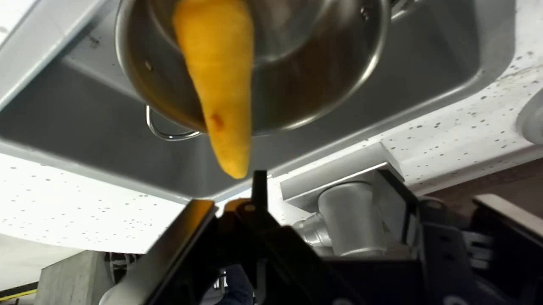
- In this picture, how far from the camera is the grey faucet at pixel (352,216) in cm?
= 25.9
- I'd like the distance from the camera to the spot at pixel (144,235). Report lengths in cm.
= 35.6
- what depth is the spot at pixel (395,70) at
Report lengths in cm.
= 18.4
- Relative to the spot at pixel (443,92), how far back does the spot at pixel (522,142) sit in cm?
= 7.6
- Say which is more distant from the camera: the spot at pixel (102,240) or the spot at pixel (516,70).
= spot at pixel (102,240)
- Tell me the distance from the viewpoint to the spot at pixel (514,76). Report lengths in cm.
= 18.3
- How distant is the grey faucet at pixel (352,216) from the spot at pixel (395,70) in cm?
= 12.6
